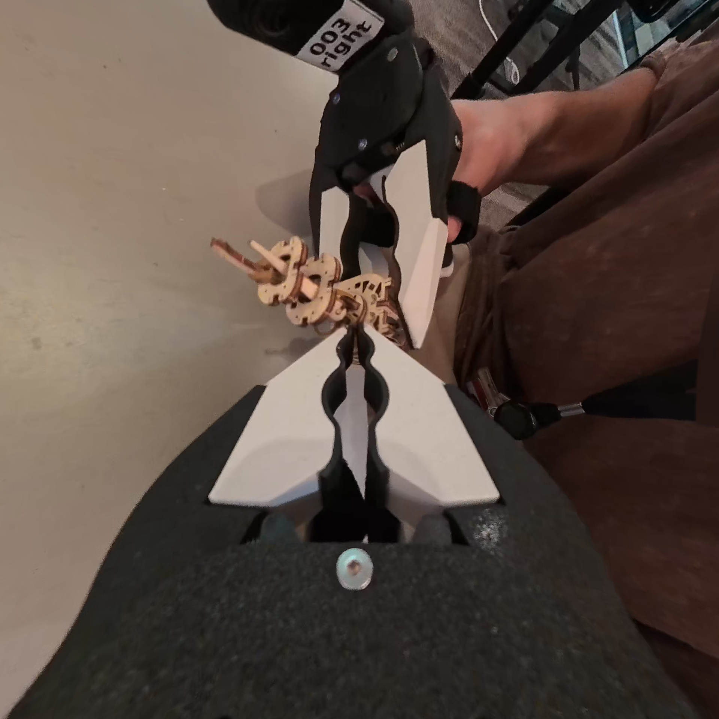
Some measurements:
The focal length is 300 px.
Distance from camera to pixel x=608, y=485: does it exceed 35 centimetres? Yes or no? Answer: No
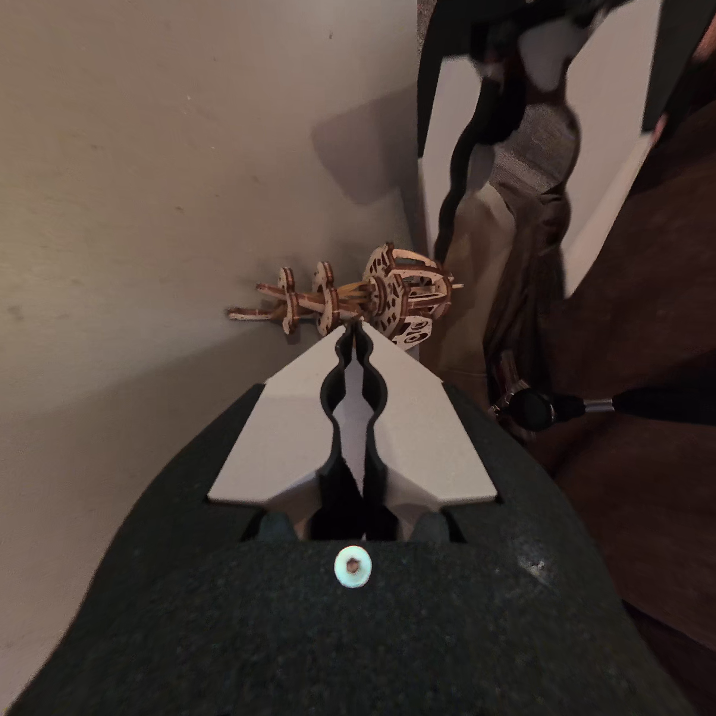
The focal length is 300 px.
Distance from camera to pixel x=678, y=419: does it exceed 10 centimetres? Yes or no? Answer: Yes
